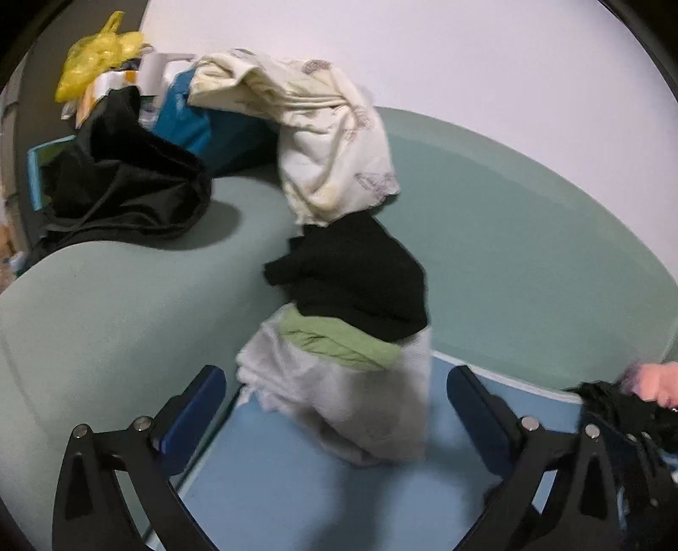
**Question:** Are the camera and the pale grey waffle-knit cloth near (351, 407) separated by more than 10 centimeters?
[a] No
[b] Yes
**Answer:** [b] Yes

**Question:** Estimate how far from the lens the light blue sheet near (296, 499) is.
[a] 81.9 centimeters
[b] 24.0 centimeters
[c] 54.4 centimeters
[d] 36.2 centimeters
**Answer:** [b] 24.0 centimeters

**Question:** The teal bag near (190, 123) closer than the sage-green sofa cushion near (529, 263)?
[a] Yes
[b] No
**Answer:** [a] Yes

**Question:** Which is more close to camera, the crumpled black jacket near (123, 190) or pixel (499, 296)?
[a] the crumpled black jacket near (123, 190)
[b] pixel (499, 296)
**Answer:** [a] the crumpled black jacket near (123, 190)

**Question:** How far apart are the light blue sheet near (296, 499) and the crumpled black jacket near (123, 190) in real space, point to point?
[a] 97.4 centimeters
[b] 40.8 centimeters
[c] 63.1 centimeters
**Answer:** [b] 40.8 centimeters

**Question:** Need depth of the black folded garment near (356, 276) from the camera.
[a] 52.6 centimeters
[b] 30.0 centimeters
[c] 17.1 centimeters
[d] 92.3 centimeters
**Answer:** [b] 30.0 centimeters

